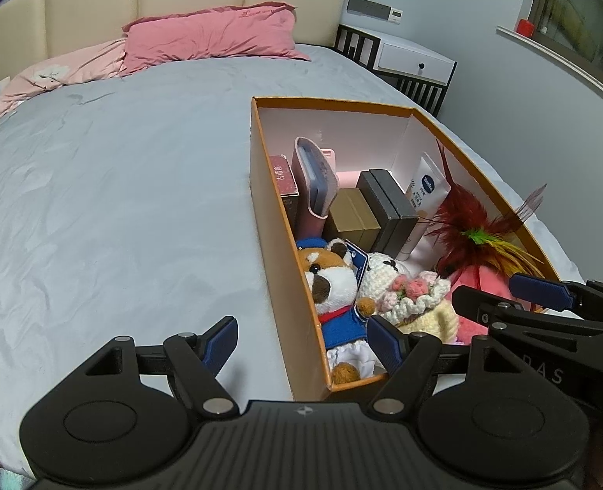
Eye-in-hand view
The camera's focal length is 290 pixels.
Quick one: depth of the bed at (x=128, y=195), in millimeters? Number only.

290

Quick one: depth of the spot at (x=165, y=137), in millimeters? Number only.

379

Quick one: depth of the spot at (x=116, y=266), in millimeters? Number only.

228

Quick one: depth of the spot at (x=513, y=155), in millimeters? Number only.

874

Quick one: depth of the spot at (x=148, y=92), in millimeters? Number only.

504

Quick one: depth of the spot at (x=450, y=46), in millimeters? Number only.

930

